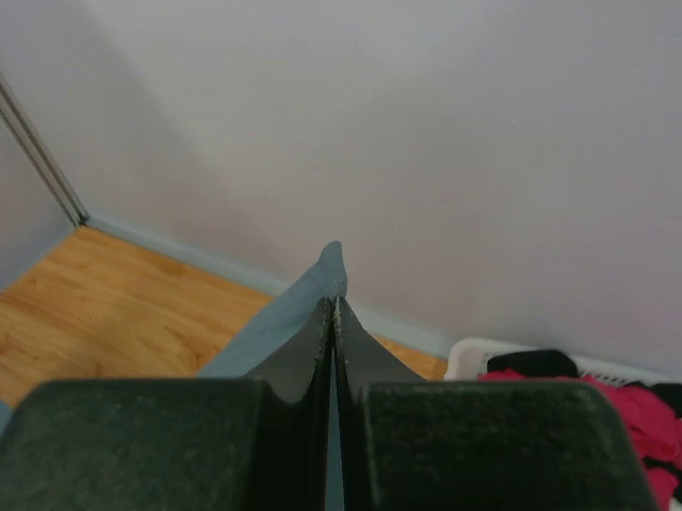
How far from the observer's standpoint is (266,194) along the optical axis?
2.025 ft

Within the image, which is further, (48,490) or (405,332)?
(405,332)

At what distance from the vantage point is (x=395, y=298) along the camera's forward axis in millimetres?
667

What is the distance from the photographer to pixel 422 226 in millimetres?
533

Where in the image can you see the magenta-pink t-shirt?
[629, 421]

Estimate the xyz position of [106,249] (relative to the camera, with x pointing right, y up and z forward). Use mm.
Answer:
(-475, 8, 845)

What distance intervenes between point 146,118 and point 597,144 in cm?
58.2

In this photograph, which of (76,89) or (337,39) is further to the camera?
(76,89)

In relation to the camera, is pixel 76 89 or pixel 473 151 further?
pixel 76 89

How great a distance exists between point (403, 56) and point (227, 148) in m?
0.29

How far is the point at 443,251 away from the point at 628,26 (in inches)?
12.03

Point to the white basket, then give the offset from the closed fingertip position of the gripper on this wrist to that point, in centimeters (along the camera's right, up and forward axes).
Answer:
[480,349], offset (20.3, -11.5, 42.9)

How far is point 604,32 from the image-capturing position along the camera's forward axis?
31.4 centimetres

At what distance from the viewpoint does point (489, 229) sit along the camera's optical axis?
49.1cm

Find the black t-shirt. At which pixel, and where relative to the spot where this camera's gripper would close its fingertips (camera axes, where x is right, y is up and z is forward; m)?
(533, 362), offset (0.261, -0.124, 0.393)

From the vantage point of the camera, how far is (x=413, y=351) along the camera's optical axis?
2.250ft

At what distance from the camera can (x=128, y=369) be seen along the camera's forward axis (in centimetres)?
66.5

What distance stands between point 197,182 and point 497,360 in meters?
0.53

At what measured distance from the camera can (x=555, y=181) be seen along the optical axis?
1.356ft

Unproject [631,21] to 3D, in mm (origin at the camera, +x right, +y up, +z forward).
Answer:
(219, 172, 303)
